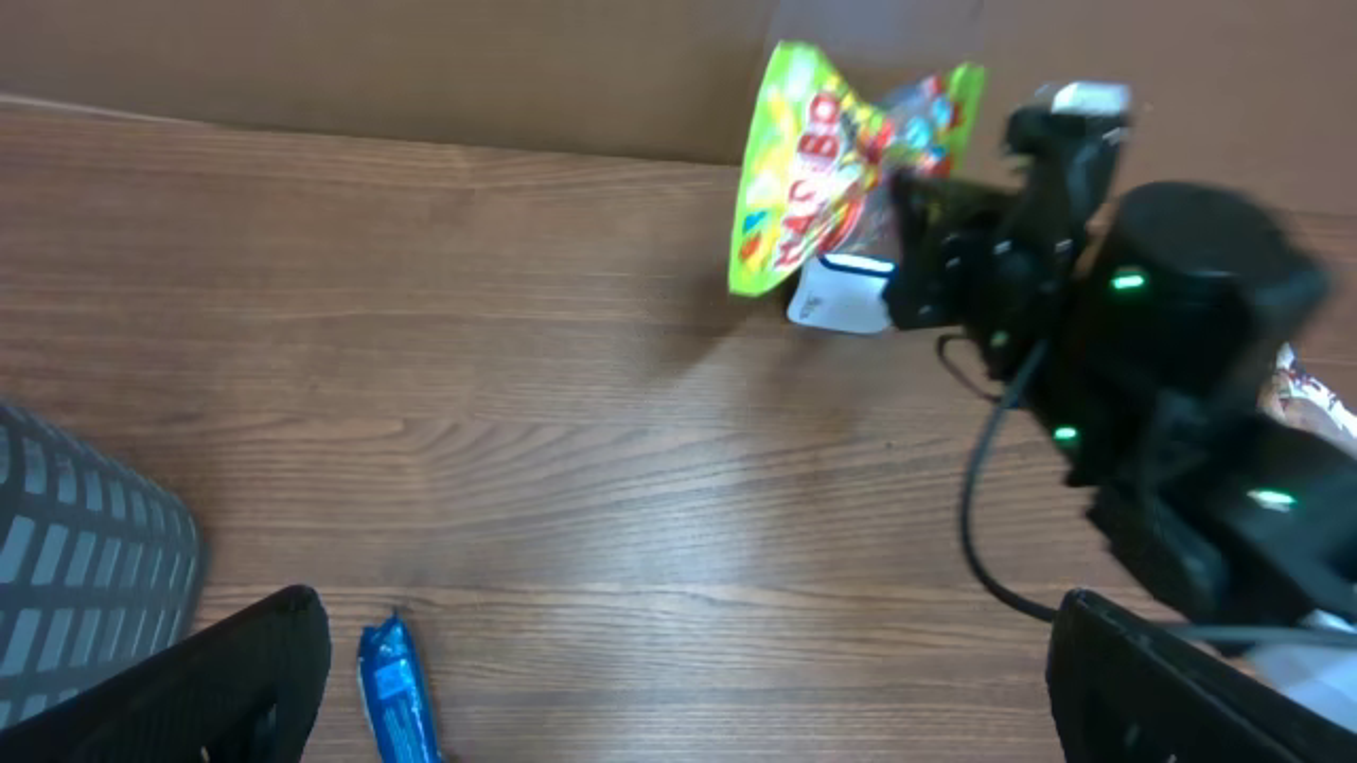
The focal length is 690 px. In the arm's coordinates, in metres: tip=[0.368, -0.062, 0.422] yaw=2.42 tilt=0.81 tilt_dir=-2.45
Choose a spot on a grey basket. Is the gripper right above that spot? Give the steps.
Grey basket: at (100, 539)
Going straight down, the gripper lands at: (580, 627)
Error right in the picture ≈ -0.239 m
Error up in the picture ≈ 0.037 m
Picture right, in the arm's axes = (cos(yaw), sin(yaw)) = (cos(2.42), sin(2.42)) = (-0.751, 0.661)
Picture up, in the arm's axes = (-sin(yaw), cos(yaw)) = (-0.661, -0.751)
Move = error right · picture right + error up · picture up = -0.239 · (-0.751, 0.661) + 0.037 · (-0.661, -0.751) = (0.155, -0.186) m
New position = tip + move = (0.368, -0.062) + (0.155, -0.186) = (0.523, -0.248) m
Length of the move = √(0.155² + (-0.186)²) = 0.242 m
Lined up (within 0.02 m)? 0.242 ≥ 0.02, so no
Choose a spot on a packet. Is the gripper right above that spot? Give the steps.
Packet: at (832, 140)
Going straight down, the gripper lands at: (580, 627)
Error right in the picture ≈ 0.125 m
Error up in the picture ≈ 0.274 m
Picture right, in the arm's axes = (cos(yaw), sin(yaw)) = (cos(2.42), sin(2.42)) = (-0.751, 0.661)
Picture up, in the arm's axes = (-sin(yaw), cos(yaw)) = (-0.661, -0.751)
Move = error right · picture right + error up · picture up = 0.125 · (-0.751, 0.661) + 0.274 · (-0.661, -0.751) = (-0.275, -0.123) m
New position = tip + move = (0.368, -0.062) + (-0.275, -0.123) = (0.093, -0.185) m
Length of the move = √((-0.275)² + (-0.123)²) = 0.301 m
Lined up (within 0.02 m)? 0.301 ≥ 0.02, so no
